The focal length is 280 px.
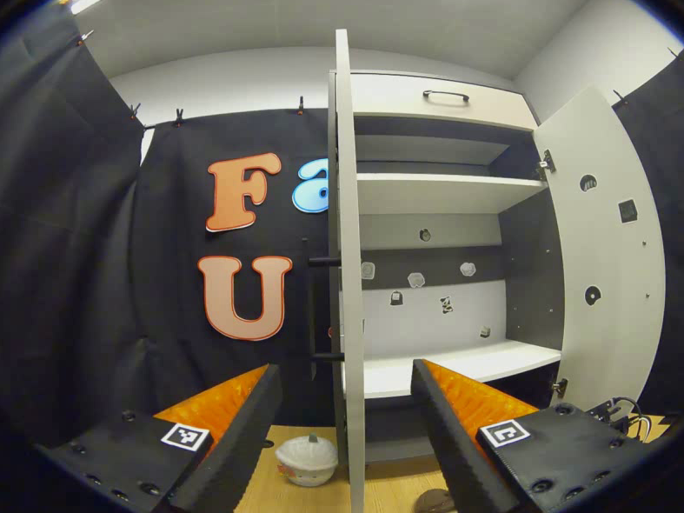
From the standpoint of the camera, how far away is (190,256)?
77.5 centimetres

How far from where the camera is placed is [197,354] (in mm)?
753

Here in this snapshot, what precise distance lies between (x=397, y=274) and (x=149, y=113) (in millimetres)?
2142

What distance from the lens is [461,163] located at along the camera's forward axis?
749 millimetres

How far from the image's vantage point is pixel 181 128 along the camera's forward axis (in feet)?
2.879

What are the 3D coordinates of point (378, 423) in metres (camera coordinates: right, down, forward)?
(0.090, 0.482, 0.581)

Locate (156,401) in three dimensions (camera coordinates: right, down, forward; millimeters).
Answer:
(-564, 514, 597)

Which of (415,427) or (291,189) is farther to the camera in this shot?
(291,189)

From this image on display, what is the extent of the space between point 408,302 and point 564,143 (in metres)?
0.602

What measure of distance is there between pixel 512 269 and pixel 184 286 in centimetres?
98.3

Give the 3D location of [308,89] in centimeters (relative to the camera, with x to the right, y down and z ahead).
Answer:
(-22.1, -120.5, 147.3)

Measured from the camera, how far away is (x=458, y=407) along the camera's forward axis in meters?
0.092

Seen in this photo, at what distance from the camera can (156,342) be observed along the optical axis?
2.198 ft

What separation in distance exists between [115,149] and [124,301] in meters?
0.561

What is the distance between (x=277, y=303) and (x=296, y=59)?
6.221ft

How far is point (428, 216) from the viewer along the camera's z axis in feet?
2.448

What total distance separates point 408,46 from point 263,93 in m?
1.251

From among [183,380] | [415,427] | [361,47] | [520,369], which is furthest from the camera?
[361,47]

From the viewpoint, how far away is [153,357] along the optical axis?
2.123ft

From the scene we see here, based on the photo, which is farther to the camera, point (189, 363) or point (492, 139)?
point (189, 363)

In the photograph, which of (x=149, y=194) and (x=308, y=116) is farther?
(x=308, y=116)

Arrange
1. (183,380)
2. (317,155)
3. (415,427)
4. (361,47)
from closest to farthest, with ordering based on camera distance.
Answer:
(415,427)
(183,380)
(317,155)
(361,47)

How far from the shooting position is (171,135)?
86.0 centimetres
